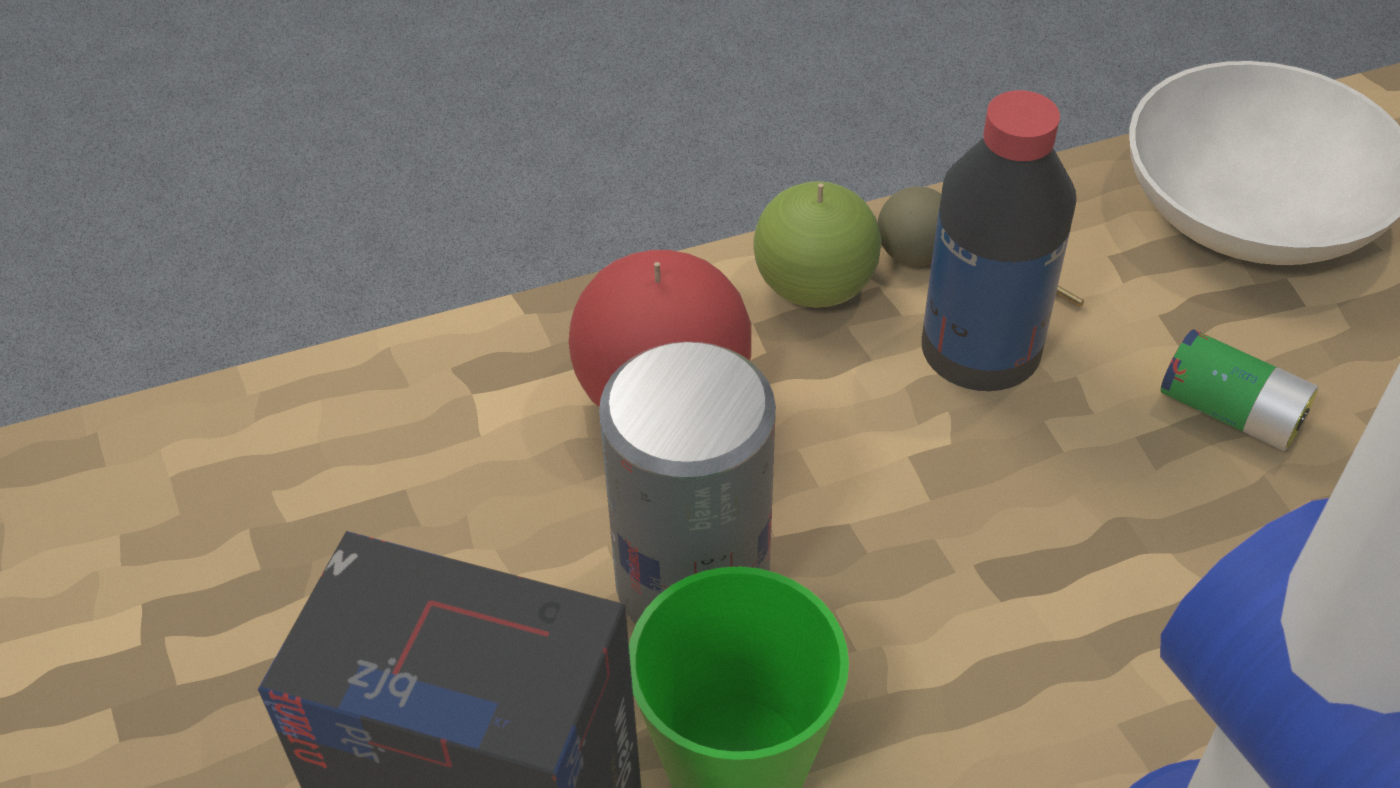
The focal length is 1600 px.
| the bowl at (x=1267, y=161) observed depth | 34 inches |
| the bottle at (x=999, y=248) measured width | 2 inches |
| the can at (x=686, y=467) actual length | 4 inches |
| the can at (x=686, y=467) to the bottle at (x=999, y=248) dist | 8 inches |
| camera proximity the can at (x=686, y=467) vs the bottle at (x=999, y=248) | the can |
